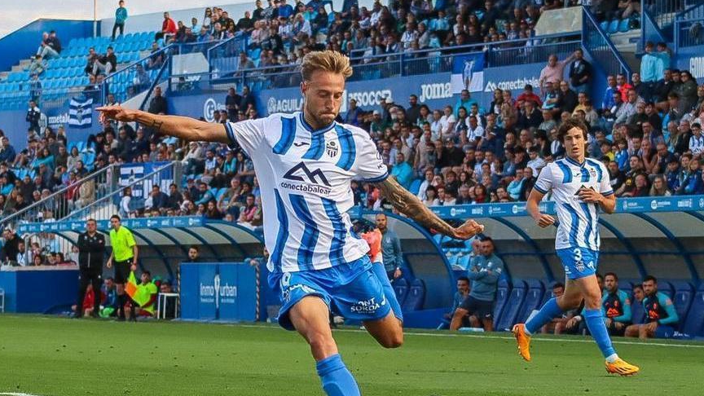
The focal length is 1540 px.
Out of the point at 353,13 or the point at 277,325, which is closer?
the point at 277,325

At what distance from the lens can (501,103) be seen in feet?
93.4

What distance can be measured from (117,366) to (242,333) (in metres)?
8.34

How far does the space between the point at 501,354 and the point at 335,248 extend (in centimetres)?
966

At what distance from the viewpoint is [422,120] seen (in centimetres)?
3027

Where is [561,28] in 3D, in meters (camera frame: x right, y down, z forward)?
(4.09, -3.30, 30.05)

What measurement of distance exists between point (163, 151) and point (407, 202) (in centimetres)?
2828

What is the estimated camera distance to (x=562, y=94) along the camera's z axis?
2701cm

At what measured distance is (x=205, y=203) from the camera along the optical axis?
31250 millimetres

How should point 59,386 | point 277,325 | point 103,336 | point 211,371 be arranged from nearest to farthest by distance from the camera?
point 59,386 < point 211,371 < point 103,336 < point 277,325

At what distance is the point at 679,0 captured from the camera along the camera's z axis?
2854 cm

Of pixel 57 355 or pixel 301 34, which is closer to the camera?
pixel 57 355

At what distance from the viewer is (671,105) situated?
24.6m

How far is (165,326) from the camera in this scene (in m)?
26.6

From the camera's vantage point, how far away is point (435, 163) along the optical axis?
27.9 meters

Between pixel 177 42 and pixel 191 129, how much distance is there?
116 ft

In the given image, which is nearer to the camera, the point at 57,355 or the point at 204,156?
the point at 57,355

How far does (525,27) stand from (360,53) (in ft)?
16.4

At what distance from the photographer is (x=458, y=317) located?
2411cm

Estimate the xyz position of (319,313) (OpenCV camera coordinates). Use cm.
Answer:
(-17, 58, 777)

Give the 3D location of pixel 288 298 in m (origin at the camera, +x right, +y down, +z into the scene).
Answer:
(-0.32, 0.51, 7.87)

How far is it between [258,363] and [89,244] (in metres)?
14.1

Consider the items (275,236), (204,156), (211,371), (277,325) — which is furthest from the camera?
(204,156)
